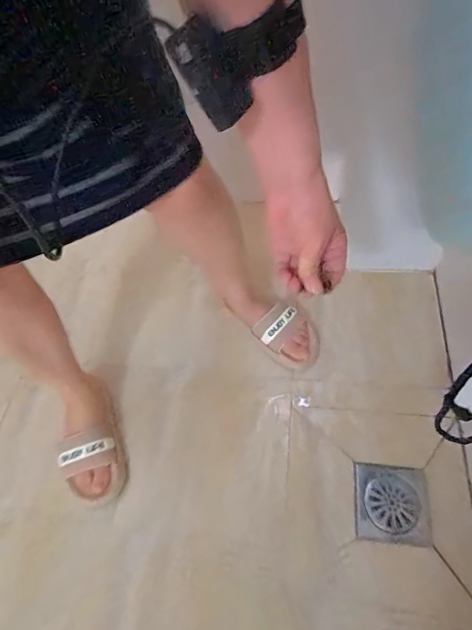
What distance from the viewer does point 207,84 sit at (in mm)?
290

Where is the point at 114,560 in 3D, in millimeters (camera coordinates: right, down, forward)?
(-207, 421, 676)

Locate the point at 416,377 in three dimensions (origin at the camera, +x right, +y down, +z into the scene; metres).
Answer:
(0.342, 0.119, 0.746)

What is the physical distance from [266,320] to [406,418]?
32.5 centimetres

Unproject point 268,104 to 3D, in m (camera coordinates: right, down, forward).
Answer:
(0.027, -0.175, 0.326)

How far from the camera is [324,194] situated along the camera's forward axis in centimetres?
37.8

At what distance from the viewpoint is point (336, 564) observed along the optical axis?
0.622 m

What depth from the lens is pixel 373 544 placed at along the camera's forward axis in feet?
2.092

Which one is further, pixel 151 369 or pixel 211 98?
pixel 151 369

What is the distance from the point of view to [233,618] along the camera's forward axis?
578mm

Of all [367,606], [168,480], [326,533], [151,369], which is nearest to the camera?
[367,606]

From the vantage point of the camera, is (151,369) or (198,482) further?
(151,369)

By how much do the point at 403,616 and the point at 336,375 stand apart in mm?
385

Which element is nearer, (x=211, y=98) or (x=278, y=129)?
(x=211, y=98)

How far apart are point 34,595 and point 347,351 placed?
68.9cm

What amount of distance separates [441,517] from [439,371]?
0.822ft

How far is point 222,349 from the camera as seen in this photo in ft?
2.722

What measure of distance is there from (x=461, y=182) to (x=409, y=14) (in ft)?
0.764

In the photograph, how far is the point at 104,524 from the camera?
2.326ft

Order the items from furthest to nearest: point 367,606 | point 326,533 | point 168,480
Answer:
point 168,480
point 326,533
point 367,606

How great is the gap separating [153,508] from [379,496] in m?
0.400

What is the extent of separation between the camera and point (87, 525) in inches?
27.94

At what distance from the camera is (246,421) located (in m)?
0.756
